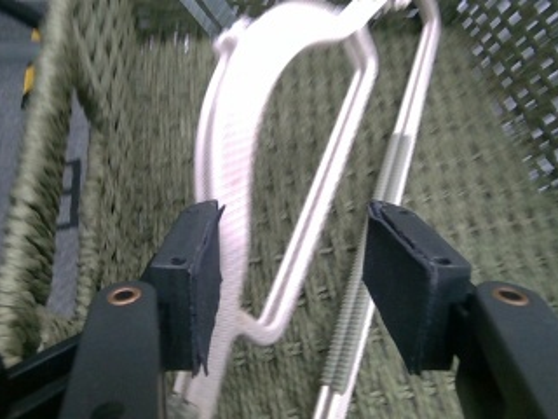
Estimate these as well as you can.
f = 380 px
### Where along the depth axis is pixel (x=82, y=311), counting from the camera? Report lengths in cm. Format: JSON
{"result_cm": 11.2}

### Checking: how far is pixel (x=442, y=93) from pixel (x=82, y=311)? Report lengths in cm. Format: JSON
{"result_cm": 26.7}

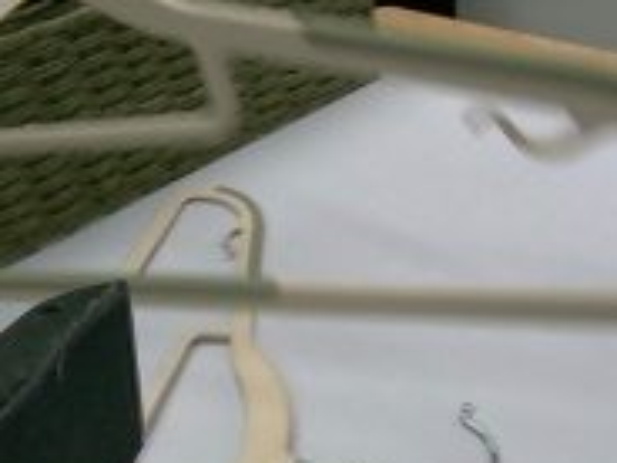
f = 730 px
### Where along the depth axis is pixel (x=383, y=1), counting from the camera? Report lengths in cm. Format: JSON
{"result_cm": 156.1}

### Checking: how far is pixel (x=78, y=176) from pixel (x=199, y=434)? Report lengths in cm. Format: JSON
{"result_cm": 21.1}

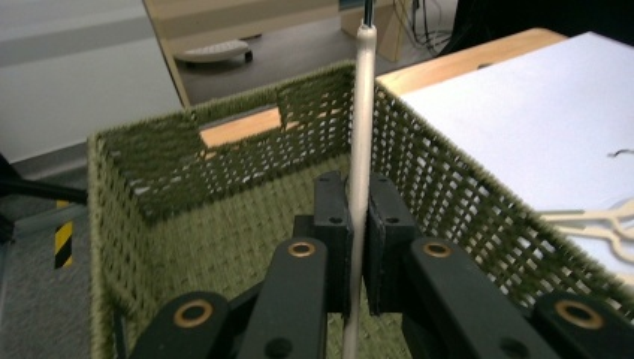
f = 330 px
### Where along the depth axis is the cream bar at (x=364, y=112), counting from the camera? Report lengths in cm. Format: JSON
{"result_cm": 8.5}

### Checking: how far is pixel (x=431, y=275) from the cream bar at (x=364, y=112)? Report lengths in cm. Format: JSON
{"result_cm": 4.4}

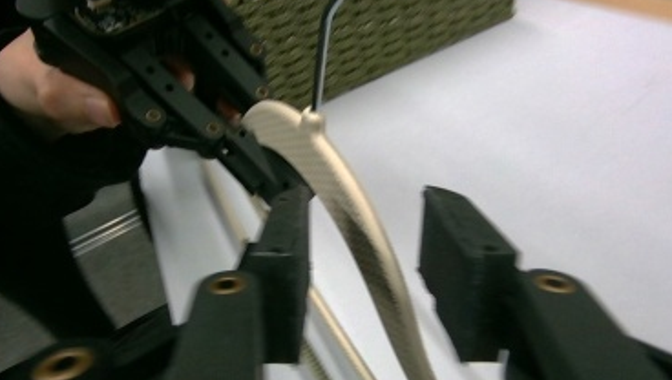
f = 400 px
### Where along the depth axis is pixel (x=238, y=61), counting from the camera? Report lengths in cm. Format: JSON
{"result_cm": 17.8}

### Checking: how far is pixel (x=106, y=218) from pixel (x=238, y=61)? Report lengths in cm. Format: JSON
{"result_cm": 149.5}

